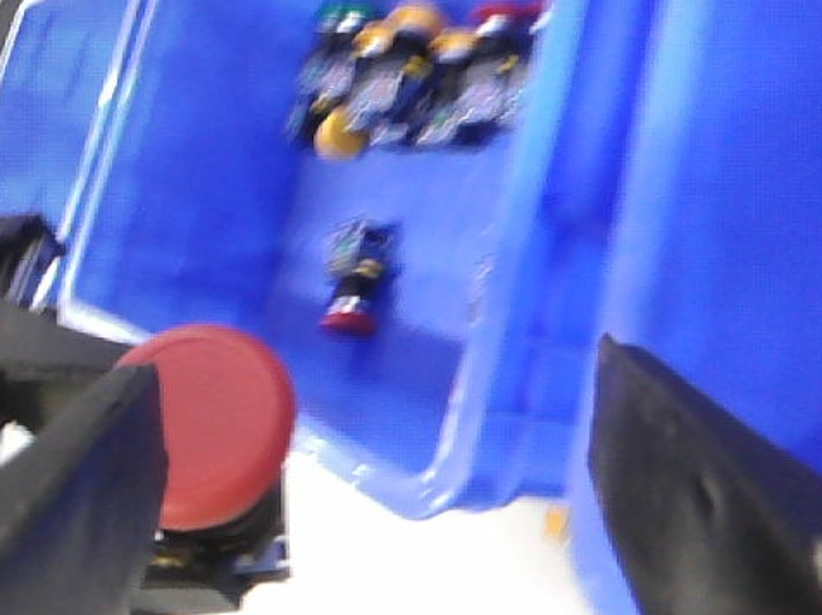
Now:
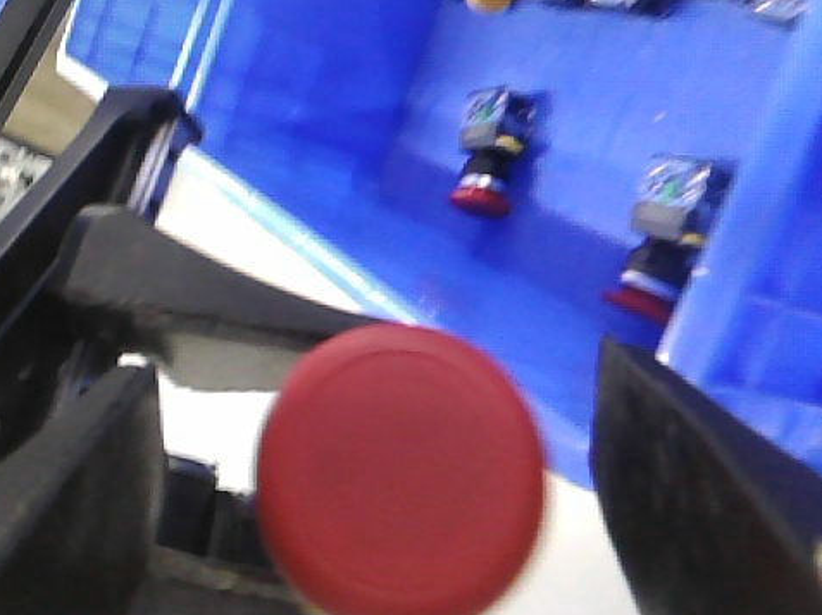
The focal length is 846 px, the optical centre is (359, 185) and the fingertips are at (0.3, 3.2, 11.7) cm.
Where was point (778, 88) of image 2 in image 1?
[514, 174]
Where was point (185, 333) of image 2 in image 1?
[48, 384]
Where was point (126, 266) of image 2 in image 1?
out of view
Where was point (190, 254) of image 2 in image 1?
[50, 325]
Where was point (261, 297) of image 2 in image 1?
[107, 349]
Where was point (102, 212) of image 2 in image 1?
out of view
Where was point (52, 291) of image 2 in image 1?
out of view
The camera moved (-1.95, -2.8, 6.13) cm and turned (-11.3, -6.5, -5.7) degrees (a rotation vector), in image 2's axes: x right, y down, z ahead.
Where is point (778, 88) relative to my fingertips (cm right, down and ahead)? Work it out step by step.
Match in image 1: (514, 174)
Lens distortion: small
With the camera's turn undone = (514, 174) rotated by (11.3, 6.5, 5.7) degrees = (629, 23)
Disparity in x = 629 − 778 = -149 px
Pixels from centre = 629 − 359 = 270 px
Depth = (focal length × move right − pixels from centre × move ahead) / disparity = (846 × (-1.95) − 270 × 6.13) / (-149) = (-1649.7 − 1655.1) / (-149) = -3304.8 / (-149) = 22.2 cm
Right of the camera = (x − centre x) × depth / focal length = (778 − 359) × 22.2 / 846 = 11.0 cm
Down from the camera = (y − centre y) × depth / focal length = (88 − 185) × 22.2 / 846 = -2.5 cm
From the fingertips = (right, down, depth) − fingertips = (11.0, -2.5, 22.2) − (0.3, 3.2, 11.7) = (10.7, -5.7, 10.5) cm
Would the fingertips close on that exact spot? no
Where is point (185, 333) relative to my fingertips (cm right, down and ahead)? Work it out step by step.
Match in image 1: (48, 384)
Lens distortion: small
With the camera's turn undone = (48, 384) rotated by (11.3, 6.5, 5.7) degrees = (150, 185)
Disparity in y = 185 − 333 = -148 px
Pixels from centre = 185 − 185 = 0 px
Depth = (focal length × move down − pixels from centre × move ahead) / disparity = (846 × (-2.8) − 0 × 6.13) / (-148) = (-2368.8 − 0) / (-148) = -2368.8 / (-148) = 16.0 cm
Right of the camera = (x − centre x) × depth / focal length = (185 − 359) × 16.0 / 846 = -3.3 cm
Down from the camera = (y − centre y) × depth / focal length = (333 − 185) × 16.0 / 846 = 2.8 cm
From the fingertips = (right, down, depth) − fingertips = (-3.3, 2.8, 16.0) − (0.3, 3.2, 11.7) = (-3.6, -0.4, 4.3) cm
Would the fingertips close on that exact spot? no
